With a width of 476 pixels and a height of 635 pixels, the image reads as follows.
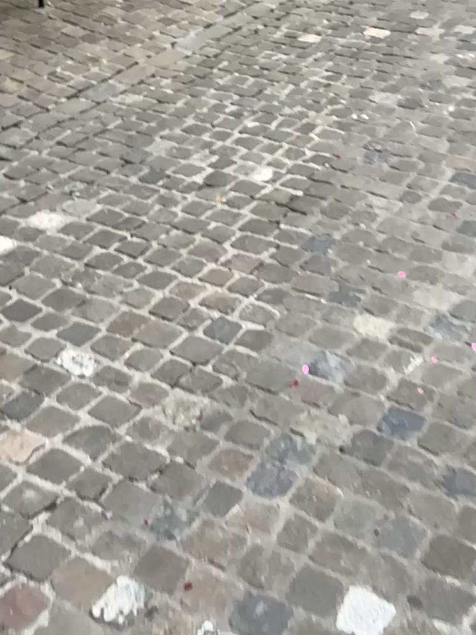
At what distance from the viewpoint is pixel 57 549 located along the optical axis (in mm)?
1966

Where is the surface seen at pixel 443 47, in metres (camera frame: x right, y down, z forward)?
(0.89, -1.16, 4.38)

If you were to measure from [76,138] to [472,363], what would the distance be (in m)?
1.75

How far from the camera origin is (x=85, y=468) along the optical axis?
2.16 metres

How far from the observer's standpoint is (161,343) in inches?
99.5

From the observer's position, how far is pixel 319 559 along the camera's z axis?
195 cm

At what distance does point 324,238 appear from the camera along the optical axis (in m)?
2.97

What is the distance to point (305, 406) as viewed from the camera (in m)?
2.32

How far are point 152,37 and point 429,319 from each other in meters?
2.37

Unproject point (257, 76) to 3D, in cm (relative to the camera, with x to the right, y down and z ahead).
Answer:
(8, -97, 408)

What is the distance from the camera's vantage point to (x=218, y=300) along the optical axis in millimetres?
2689

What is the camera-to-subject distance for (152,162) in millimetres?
3411

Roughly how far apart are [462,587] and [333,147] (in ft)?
6.39

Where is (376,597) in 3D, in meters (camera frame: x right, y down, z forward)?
(0.25, 0.50, 1.87)

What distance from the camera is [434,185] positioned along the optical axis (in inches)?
128
